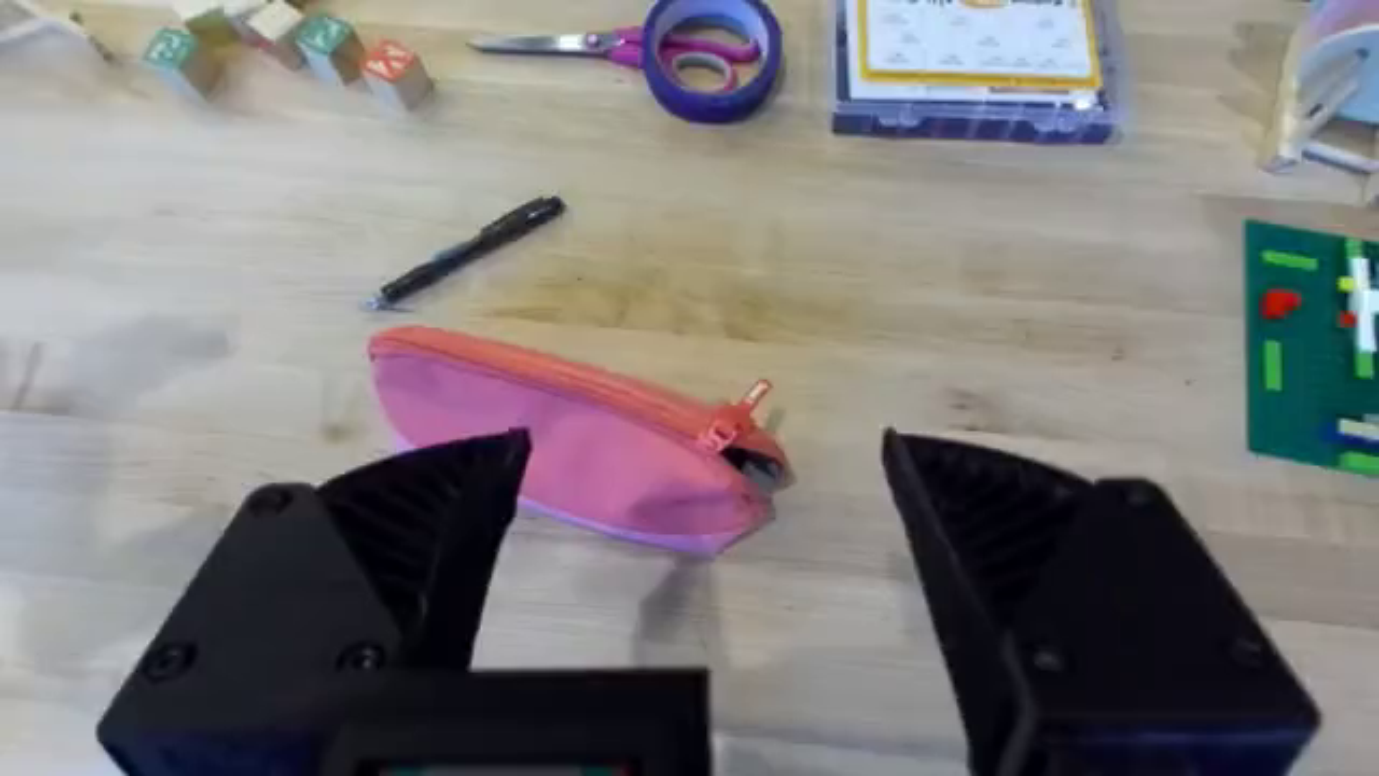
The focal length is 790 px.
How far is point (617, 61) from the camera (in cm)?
56.7
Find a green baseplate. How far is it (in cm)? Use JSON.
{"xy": [1315, 345], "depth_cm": 48.1}
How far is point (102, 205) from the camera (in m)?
0.53
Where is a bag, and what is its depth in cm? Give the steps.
Pixel: (572, 442)
Edge pixels: (382, 411), (789, 476)
Size in the image = sqrt((789 - 382)**2 + (476 - 411)**2) = 412 px
Real size ~ 23.0 cm
Depth = focal length * real size / size in the image = 790 * 23.0 / 412 = 44.1 cm
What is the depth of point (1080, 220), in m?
0.52
